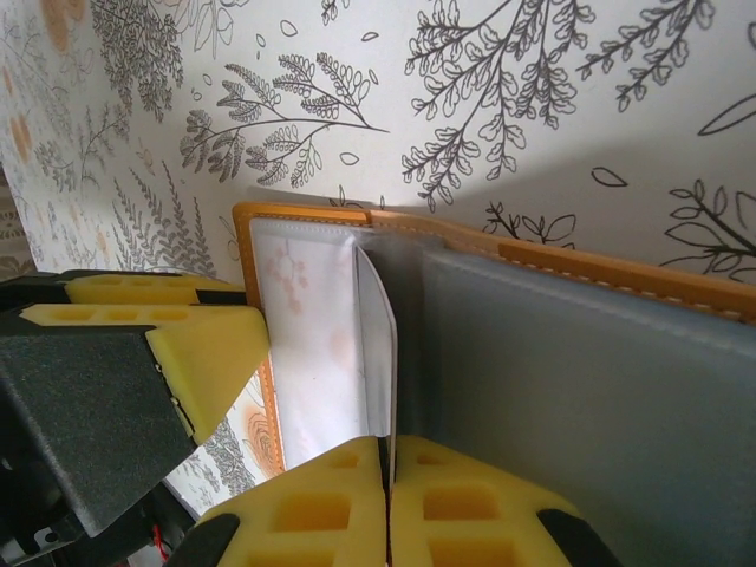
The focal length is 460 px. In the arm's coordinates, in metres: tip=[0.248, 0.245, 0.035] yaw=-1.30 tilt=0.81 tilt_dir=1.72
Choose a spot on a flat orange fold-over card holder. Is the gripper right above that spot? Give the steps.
Flat orange fold-over card holder: at (307, 216)
Going straight down, the gripper lands at: (433, 426)
Offset right in the picture ≈ -0.050 m
Offset up in the picture ≈ 0.040 m
Picture right, in the arm's axes = (cos(yaw), sin(yaw)) = (cos(-1.30), sin(-1.30)) = (0.267, -0.964)
Picture up, in the arm's axes = (-sin(yaw), cos(yaw)) = (0.964, 0.267)
Move = offset right × picture right + offset up × picture up = -0.050 × (0.267, -0.964) + 0.040 × (0.964, 0.267) = (0.025, 0.059) m
Target = tip + move = (0.248, 0.245) + (0.025, 0.059) = (0.273, 0.304) m
Distance to move = √(0.025² + 0.059²) = 0.064 m
Lined up (within 0.02 m)? 0.064 ≥ 0.02, so no
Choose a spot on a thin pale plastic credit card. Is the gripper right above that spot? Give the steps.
Thin pale plastic credit card: at (376, 343)
Going straight down, the gripper lands at: (433, 426)
Offset right in the picture ≈ -0.016 m
Offset up in the picture ≈ 0.016 m
Picture right, in the arm's axes = (cos(yaw), sin(yaw)) = (cos(-1.30), sin(-1.30)) = (0.267, -0.964)
Picture up, in the arm's axes = (-sin(yaw), cos(yaw)) = (0.964, 0.267)
Move = offset right × picture right + offset up × picture up = -0.016 × (0.267, -0.964) + 0.016 × (0.964, 0.267) = (0.011, 0.020) m
Target = tip + move = (0.248, 0.245) + (0.011, 0.020) = (0.259, 0.265) m
Distance to move = √(0.011² + 0.020²) = 0.023 m
Lined up (within 0.02 m)? 0.023 ≥ 0.02, so no
